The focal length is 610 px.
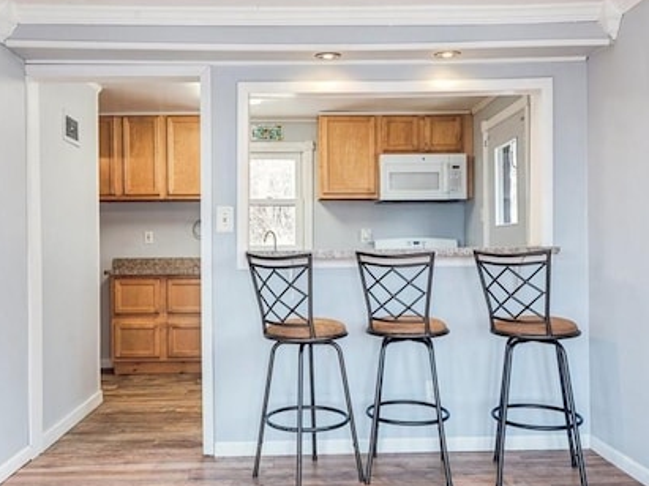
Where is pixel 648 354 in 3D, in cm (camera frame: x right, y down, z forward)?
(138, 47, 262)

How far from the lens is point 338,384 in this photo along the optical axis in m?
3.09

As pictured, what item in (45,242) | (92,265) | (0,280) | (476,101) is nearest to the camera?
(0,280)

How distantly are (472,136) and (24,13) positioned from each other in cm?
360

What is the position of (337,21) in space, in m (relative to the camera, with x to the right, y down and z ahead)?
(0.06, -1.04, 2.88)

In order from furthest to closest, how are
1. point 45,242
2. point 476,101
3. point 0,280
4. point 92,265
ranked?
point 476,101
point 92,265
point 45,242
point 0,280

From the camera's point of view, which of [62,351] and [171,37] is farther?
[62,351]

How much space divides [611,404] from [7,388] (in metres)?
2.84

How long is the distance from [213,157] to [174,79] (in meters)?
0.46

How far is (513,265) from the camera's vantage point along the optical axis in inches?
114

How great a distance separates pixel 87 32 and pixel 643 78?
2.50 metres

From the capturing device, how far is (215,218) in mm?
3037

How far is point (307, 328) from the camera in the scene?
2663 millimetres

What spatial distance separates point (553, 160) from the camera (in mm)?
3108

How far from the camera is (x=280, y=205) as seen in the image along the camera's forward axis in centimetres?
556

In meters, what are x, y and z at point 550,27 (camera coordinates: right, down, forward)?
(1.07, -1.02, 2.92)

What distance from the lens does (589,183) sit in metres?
3.08

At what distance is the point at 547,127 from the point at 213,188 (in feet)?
5.63

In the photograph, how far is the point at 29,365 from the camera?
2.99 m

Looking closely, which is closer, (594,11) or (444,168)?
(594,11)

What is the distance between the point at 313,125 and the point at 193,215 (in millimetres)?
1348

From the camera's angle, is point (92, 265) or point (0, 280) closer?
point (0, 280)

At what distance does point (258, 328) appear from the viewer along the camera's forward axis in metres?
3.06
